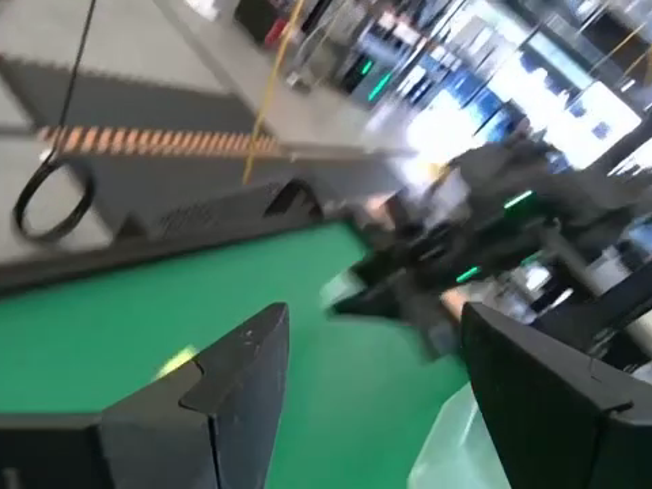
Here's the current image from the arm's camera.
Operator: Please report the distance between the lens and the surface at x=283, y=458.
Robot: About 35.8cm.
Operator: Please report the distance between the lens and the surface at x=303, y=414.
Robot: About 40.1cm.
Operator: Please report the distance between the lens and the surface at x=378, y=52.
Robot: About 417.0cm.
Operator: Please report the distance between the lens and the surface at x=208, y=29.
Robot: About 329.5cm.
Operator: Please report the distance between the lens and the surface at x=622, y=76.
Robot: About 374.9cm.
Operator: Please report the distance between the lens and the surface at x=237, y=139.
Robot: About 239.8cm.
